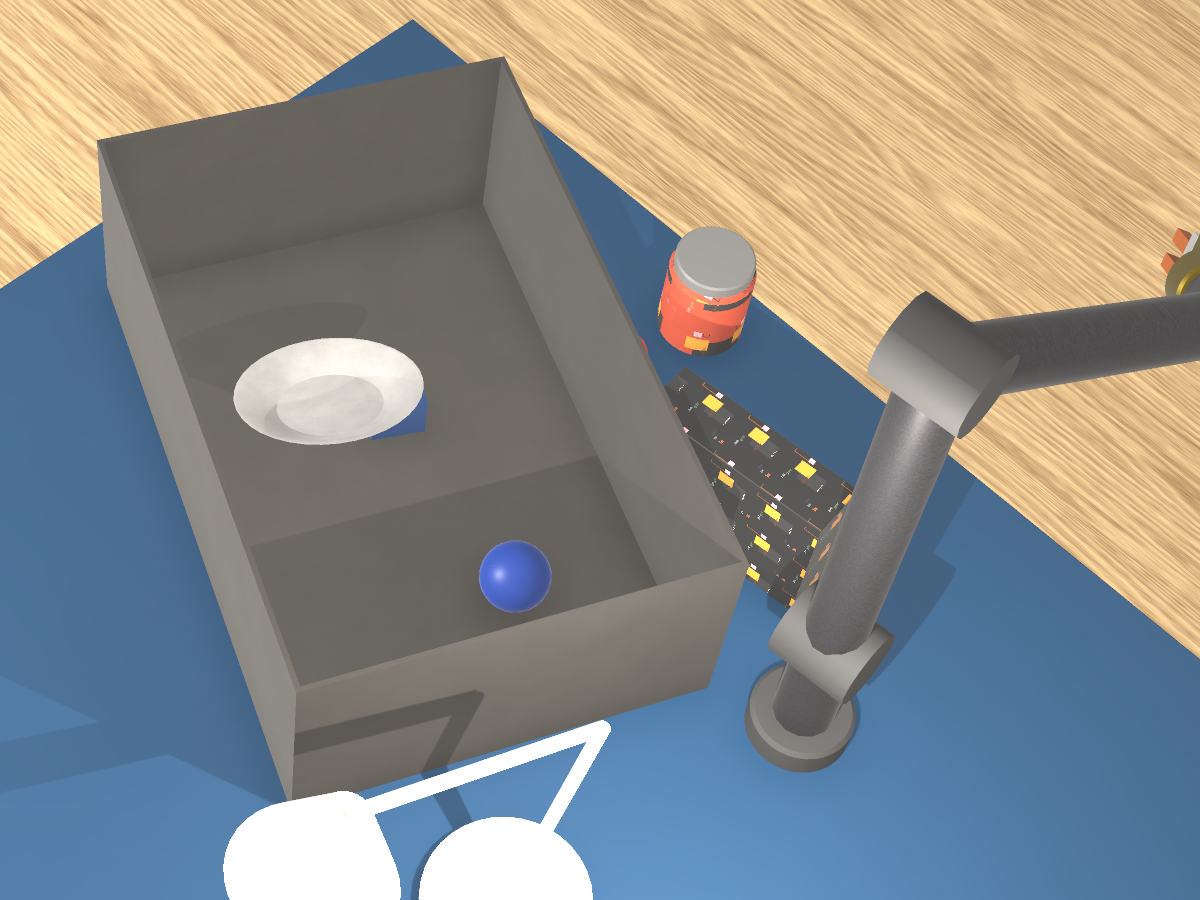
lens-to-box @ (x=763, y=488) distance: 2.2 meters.
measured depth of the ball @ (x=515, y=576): 2.2 meters.
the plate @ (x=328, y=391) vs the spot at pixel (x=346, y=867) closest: The spot at pixel (x=346, y=867).
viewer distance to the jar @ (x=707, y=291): 2.4 meters.
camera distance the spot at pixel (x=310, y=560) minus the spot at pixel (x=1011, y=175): -1.2 meters.
